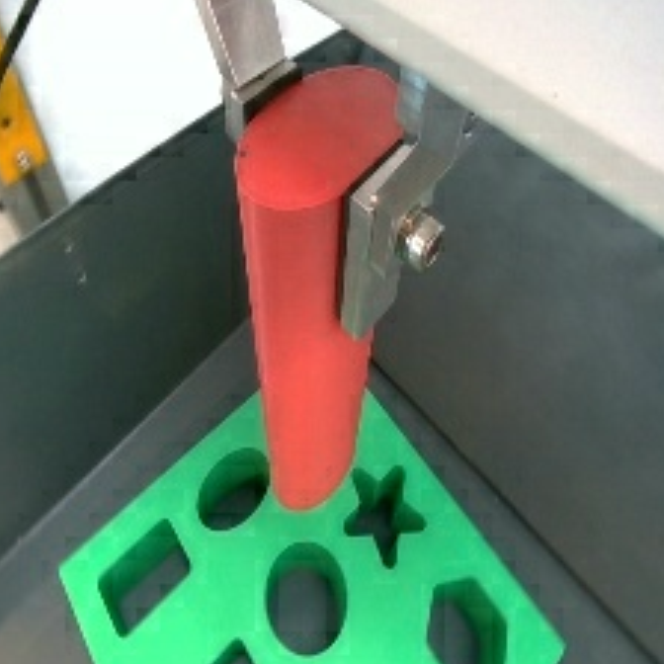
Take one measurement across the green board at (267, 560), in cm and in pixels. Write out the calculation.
Actual span ≈ 28.5 cm
Edges: (66, 560), (499, 560)
Apparent span = 499 - 66 = 433 px
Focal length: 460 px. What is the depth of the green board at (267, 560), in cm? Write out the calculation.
Distance from the camera = focal length * actual span / apparent span = 460 * 28.5 / 433 = 30.3 cm
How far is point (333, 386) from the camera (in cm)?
16.6
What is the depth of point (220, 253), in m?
0.40
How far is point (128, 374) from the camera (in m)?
0.37
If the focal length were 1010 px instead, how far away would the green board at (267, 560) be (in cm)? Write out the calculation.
Distance from the camera = focal length * actual span / apparent span = 1010 * 28.5 / 433 = 66.5 cm
